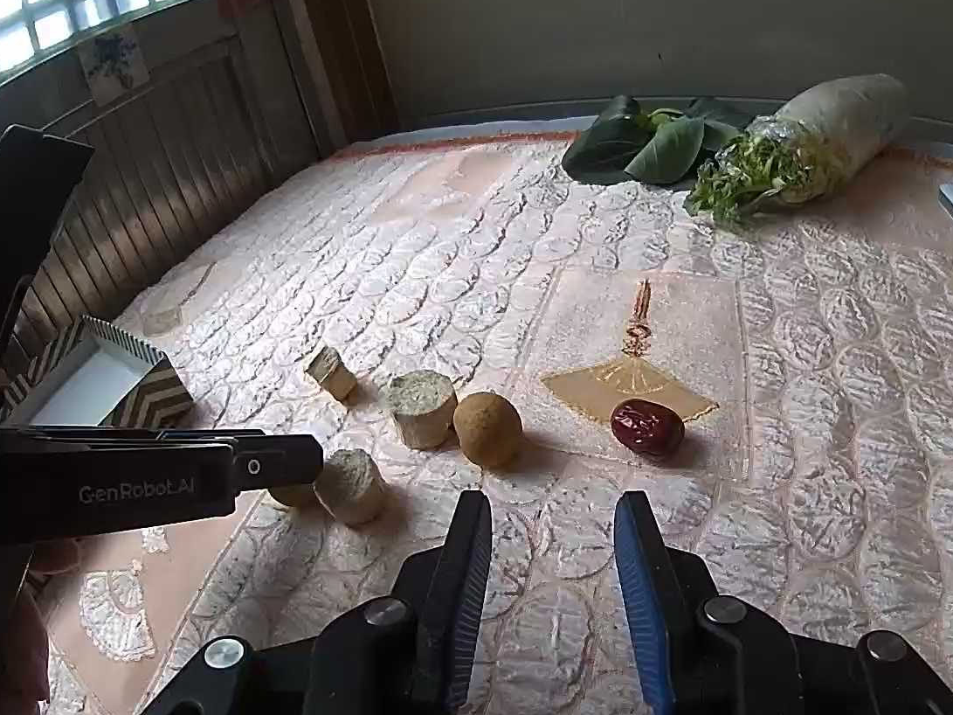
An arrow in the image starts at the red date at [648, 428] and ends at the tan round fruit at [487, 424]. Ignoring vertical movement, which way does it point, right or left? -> left
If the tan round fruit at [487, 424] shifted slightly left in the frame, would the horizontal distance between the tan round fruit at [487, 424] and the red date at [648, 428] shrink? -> no
